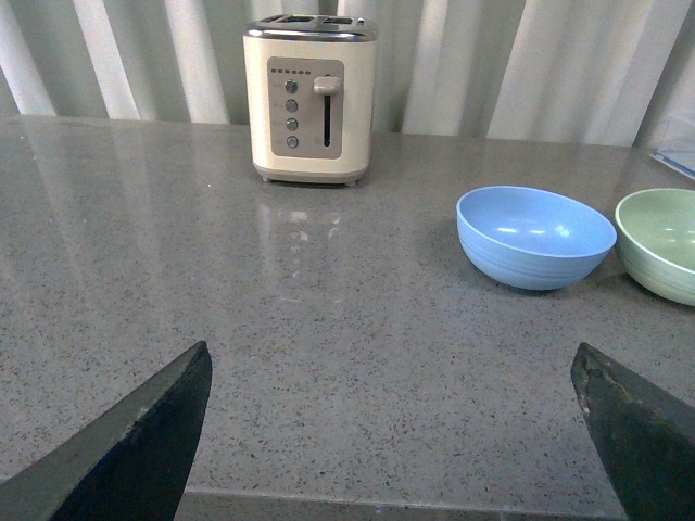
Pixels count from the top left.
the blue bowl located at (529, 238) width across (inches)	5
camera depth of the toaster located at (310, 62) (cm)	47
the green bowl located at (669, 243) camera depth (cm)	44
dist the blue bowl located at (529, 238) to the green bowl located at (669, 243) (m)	0.14
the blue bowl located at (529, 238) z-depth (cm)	43
